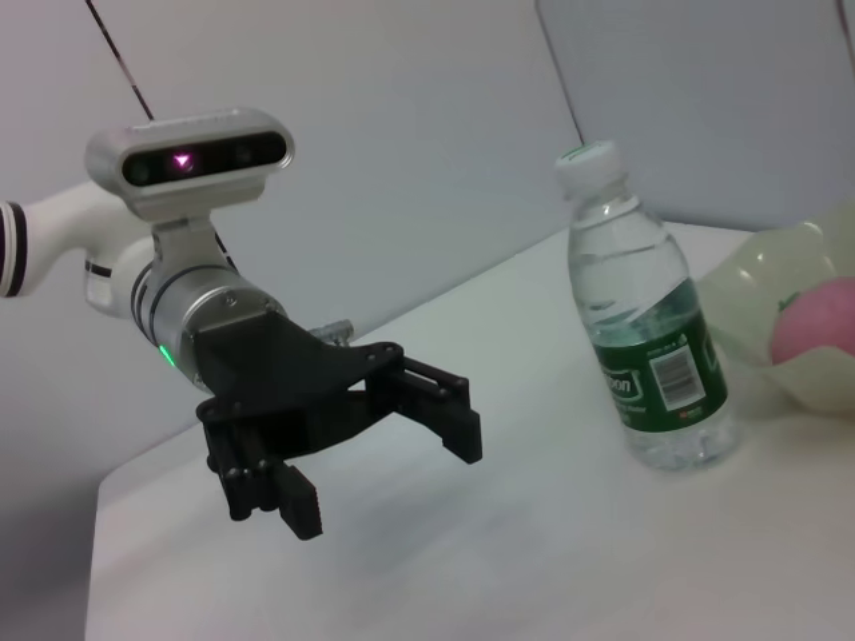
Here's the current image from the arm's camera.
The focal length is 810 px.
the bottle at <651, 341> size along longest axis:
17.9 centimetres
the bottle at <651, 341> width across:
5.7 centimetres
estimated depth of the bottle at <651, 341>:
39.7 centimetres
